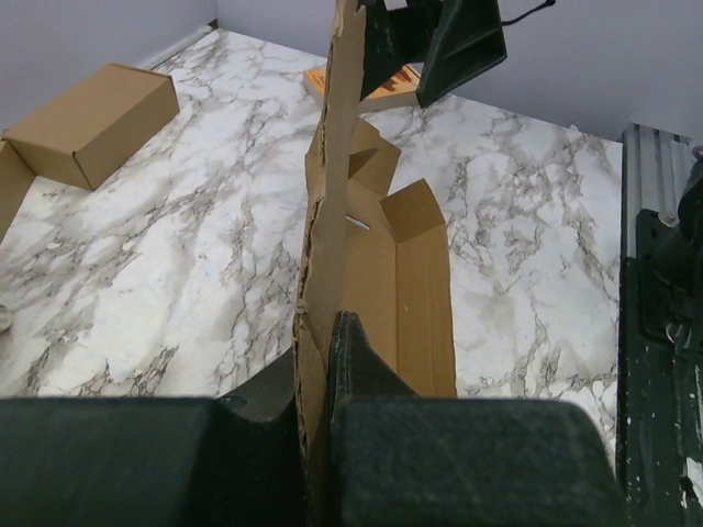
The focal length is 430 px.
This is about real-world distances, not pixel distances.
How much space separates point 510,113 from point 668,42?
0.699 ft

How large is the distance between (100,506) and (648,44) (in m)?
0.77

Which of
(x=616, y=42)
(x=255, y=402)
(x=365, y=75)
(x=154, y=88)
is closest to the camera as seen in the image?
(x=255, y=402)

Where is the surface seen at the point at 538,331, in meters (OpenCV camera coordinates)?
(0.179, 0.060, 0.420)

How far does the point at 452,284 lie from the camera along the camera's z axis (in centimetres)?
44.6

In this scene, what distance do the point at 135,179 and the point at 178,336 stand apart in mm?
229

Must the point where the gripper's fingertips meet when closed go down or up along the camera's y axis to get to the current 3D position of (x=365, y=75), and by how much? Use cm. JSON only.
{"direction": "up", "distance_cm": 19.7}

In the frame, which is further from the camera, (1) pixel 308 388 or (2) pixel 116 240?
(2) pixel 116 240

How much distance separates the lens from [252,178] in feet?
1.71

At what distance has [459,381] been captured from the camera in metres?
0.38

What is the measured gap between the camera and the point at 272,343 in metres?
0.39

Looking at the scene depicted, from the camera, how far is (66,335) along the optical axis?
14.73 inches

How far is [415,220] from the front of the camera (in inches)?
13.16

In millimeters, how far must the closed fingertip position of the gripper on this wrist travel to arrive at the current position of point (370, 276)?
172

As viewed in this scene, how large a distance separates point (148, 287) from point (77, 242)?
102 millimetres

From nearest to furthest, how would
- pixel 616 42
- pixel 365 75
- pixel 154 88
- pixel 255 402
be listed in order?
1. pixel 255 402
2. pixel 365 75
3. pixel 154 88
4. pixel 616 42

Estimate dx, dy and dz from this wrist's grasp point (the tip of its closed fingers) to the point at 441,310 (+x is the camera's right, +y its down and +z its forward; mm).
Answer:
(65, 9, 144)

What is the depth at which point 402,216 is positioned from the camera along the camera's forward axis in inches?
13.41

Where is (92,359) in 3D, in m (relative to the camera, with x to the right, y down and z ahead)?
(-0.223, 0.077, 0.363)

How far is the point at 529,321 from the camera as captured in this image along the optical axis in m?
0.43

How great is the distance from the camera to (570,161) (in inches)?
23.70

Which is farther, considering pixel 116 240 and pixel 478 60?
pixel 116 240

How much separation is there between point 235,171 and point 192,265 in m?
0.15

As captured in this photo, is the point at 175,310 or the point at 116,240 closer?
the point at 175,310

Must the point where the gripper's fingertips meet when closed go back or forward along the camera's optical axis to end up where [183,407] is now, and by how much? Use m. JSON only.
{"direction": "back", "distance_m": 0.116}

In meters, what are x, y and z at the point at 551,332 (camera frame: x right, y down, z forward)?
(0.193, 0.062, 0.420)

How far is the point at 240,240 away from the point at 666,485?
0.44 m
